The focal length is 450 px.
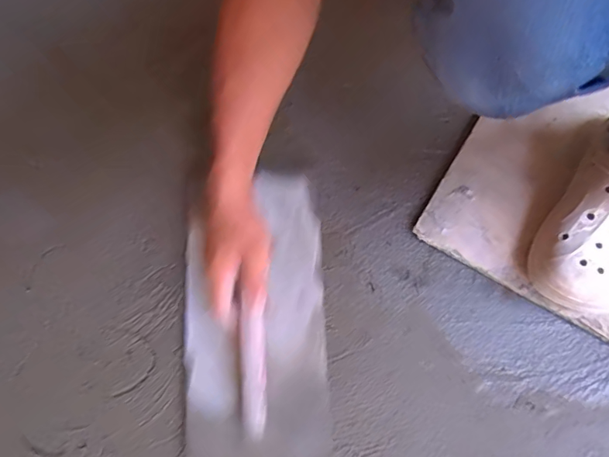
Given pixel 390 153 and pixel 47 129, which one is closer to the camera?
pixel 390 153

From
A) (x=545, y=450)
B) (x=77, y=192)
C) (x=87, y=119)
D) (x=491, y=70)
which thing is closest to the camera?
(x=491, y=70)

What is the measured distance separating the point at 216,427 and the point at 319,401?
0.111 metres

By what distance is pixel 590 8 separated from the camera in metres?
0.271

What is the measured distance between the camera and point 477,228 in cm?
54.0

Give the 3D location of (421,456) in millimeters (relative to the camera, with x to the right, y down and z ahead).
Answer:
(119, 231, 451)

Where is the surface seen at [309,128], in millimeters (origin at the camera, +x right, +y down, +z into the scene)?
(6, -131, 598)

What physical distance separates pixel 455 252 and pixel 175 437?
37.1cm

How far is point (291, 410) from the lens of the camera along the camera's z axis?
18.47 inches

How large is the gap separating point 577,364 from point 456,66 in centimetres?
36.4

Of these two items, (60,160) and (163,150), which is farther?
(60,160)

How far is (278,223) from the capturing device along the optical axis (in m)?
0.534

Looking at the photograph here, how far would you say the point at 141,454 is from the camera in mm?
460

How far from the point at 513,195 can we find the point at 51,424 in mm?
591

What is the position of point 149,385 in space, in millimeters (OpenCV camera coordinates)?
(-171, 172, 488)

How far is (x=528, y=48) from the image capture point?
284 mm

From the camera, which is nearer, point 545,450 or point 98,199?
point 545,450

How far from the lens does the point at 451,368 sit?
1.595 feet

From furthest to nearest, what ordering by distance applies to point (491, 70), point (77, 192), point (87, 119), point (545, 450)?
point (87, 119) → point (77, 192) → point (545, 450) → point (491, 70)

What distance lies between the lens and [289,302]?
50.7 cm

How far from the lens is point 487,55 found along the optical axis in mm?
294

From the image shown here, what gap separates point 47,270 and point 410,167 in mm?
466

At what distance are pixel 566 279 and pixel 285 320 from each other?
0.294 m
